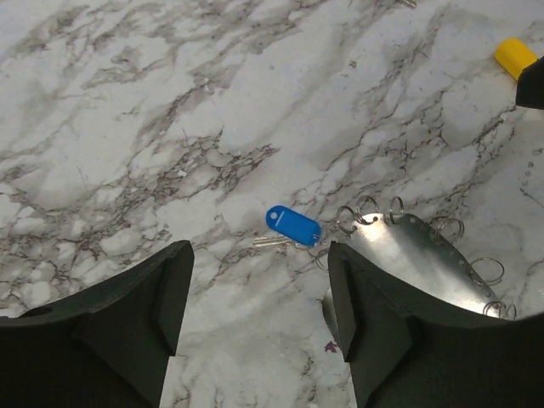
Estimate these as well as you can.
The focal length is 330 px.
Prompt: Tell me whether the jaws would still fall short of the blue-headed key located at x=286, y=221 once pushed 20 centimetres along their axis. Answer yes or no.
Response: no

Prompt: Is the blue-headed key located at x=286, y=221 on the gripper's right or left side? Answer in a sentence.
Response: Aligning the TCP with the blue-headed key located at x=286, y=221 requires a shift to the right.

